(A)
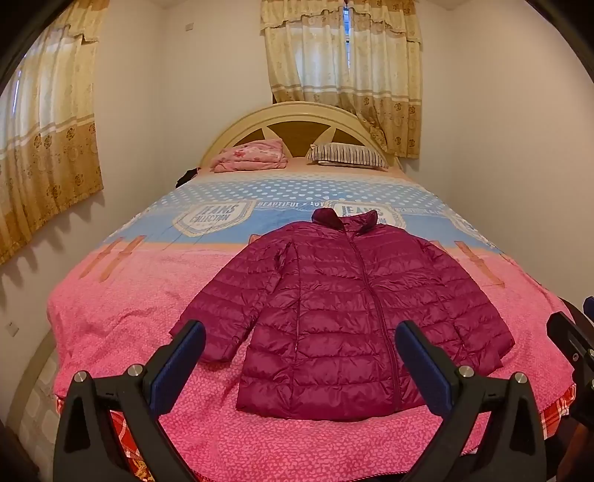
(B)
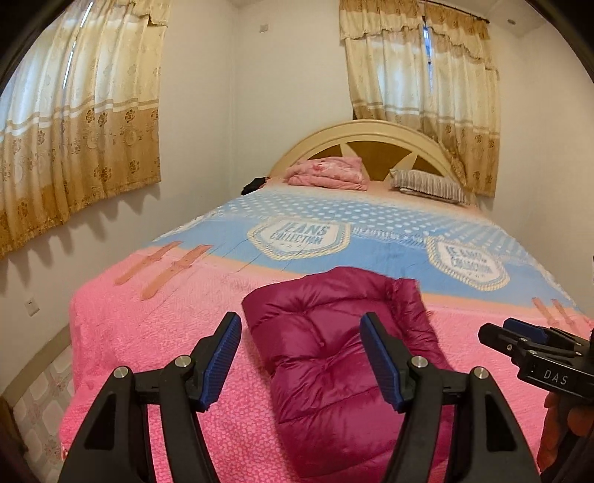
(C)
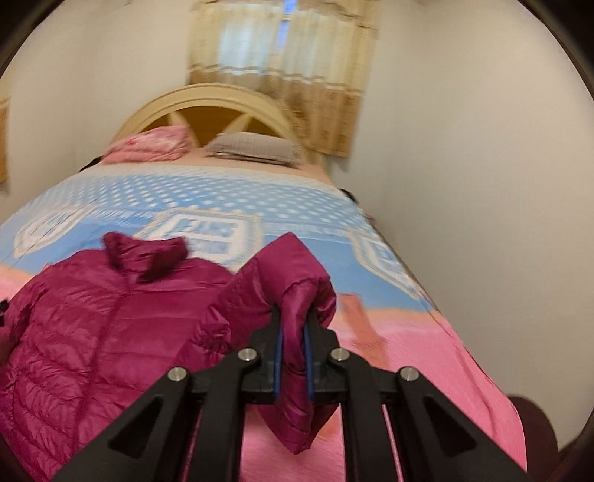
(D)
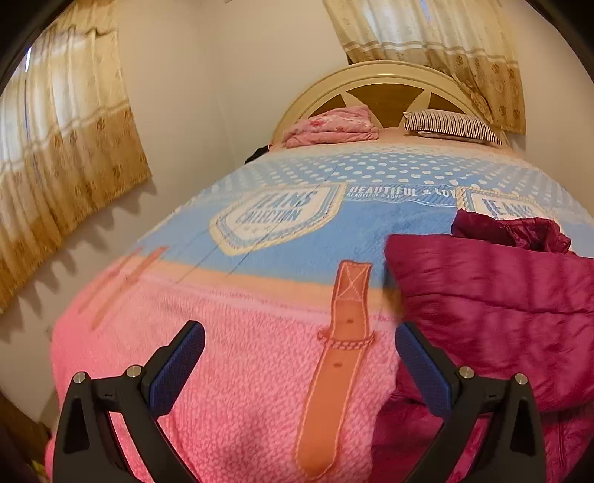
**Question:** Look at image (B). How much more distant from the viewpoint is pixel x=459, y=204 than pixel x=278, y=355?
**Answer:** That's about 117.1 centimeters.

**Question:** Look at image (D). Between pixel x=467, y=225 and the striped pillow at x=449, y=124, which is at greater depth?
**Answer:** That's the striped pillow at x=449, y=124.

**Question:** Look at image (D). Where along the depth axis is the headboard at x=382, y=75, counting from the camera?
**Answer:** Looks like 116.3 centimeters.

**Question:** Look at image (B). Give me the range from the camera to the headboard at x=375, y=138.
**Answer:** Looks like 167.7 centimeters.

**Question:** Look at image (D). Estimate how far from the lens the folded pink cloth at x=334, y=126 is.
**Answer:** Around 116.3 centimeters.

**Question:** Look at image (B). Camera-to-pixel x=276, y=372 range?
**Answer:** Close to 22.6 centimeters.

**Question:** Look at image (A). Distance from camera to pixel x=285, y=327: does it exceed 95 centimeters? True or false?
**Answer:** False

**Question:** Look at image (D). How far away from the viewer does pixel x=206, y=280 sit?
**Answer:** Its depth is about 36.6 centimeters.

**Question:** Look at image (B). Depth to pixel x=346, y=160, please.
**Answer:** Looks like 172.9 centimeters.

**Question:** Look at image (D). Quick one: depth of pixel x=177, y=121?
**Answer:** The depth is 139.0 centimeters.

